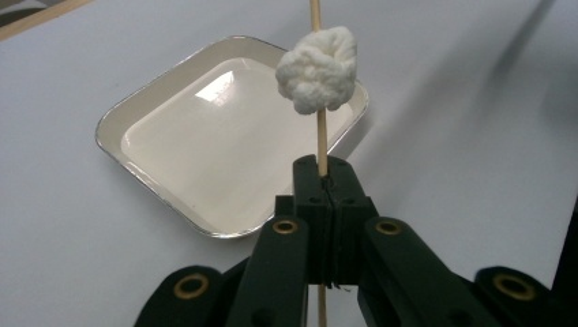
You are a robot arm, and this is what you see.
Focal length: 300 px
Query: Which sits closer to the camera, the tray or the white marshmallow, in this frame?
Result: The white marshmallow, by the look of it.
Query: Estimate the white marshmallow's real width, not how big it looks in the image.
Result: About 25 mm across.
